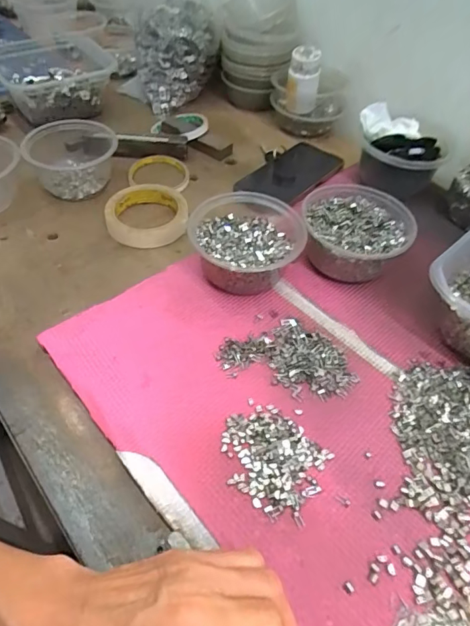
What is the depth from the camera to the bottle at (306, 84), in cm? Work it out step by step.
Edges: (308, 45), (298, 114)
True size across the line of sight ≈ 10.0 cm
Size in the image = √((308 - 298)² + (114 - 45)²) = 70 px
Focal length ≈ 460 px
Distance from the camera = focal length · true size / size in the image = 460 · 10.0 / 70 = 65.7 cm
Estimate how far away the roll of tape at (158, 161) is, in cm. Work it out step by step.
Edges: (128, 169), (189, 177)
True size across the line of sight ≈ 8.6 cm
Size in the image = √((189 - 128)² + (177 - 169)²) = 62 px
Distance from the camera = focal length · true size / size in the image = 460 · 8.6 / 62 = 63.8 cm
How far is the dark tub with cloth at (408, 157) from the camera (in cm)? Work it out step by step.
Edges: (384, 102), (384, 192)
True size across the line of sight ≈ 11.5 cm
Size in the image = 192 - 102 = 90 px
Distance from the camera = focal length · true size / size in the image = 460 · 11.5 / 90 = 58.8 cm
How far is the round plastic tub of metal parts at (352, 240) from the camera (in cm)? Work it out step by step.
Edges: (306, 229), (417, 229)
True size across the line of sight ≈ 12.1 cm
Size in the image = 417 - 306 = 111 px
Distance from the camera = focal length · true size / size in the image = 460 · 12.1 / 111 = 50.1 cm
